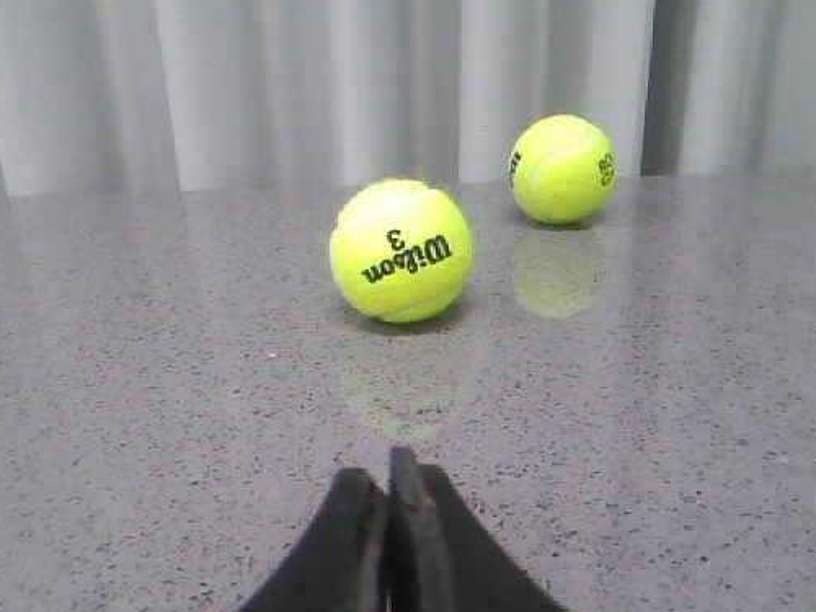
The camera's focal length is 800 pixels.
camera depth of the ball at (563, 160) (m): 0.484
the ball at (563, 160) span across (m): 0.065
